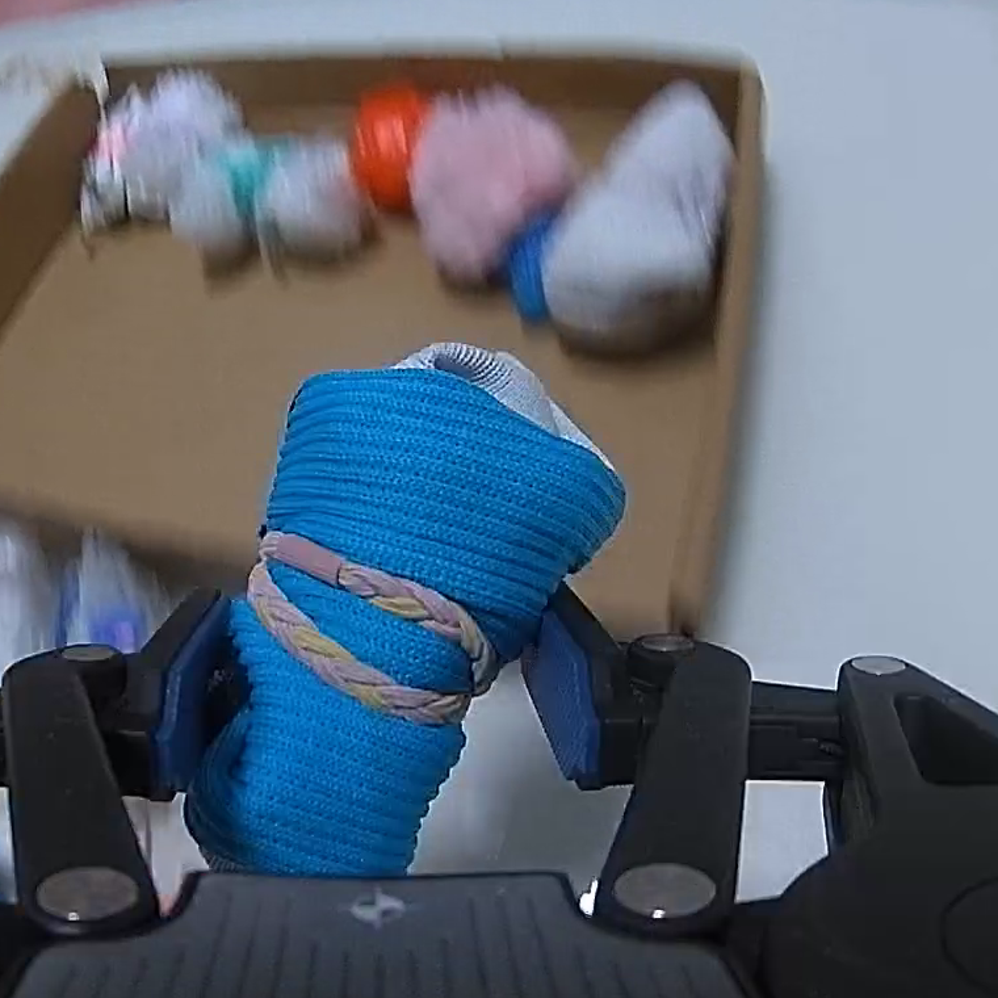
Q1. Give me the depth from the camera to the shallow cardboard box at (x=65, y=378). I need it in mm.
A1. 349 mm

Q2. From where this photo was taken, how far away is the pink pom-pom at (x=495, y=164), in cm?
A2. 30.5 cm

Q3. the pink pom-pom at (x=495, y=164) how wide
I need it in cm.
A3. 5.6 cm

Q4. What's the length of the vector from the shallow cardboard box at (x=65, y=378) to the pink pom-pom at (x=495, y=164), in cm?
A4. 17.4 cm

